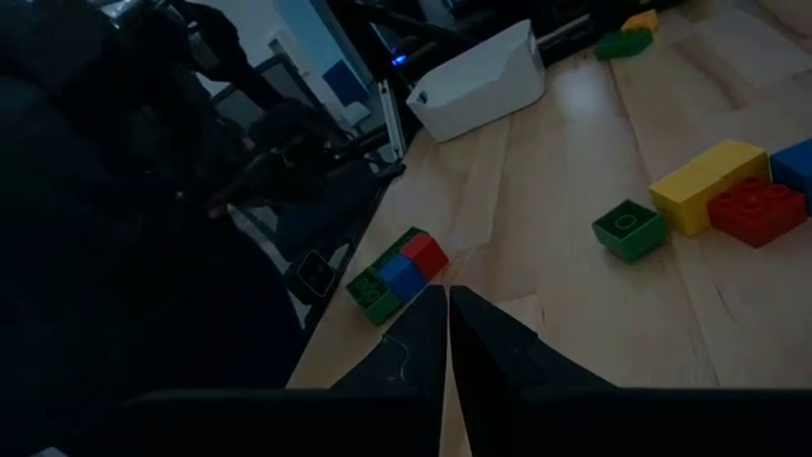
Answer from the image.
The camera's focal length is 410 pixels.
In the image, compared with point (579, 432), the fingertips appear higher.
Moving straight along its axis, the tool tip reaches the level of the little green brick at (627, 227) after 16cm.
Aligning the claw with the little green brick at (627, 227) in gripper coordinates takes 13cm right and 4cm down.
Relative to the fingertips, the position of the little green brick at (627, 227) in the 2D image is higher.
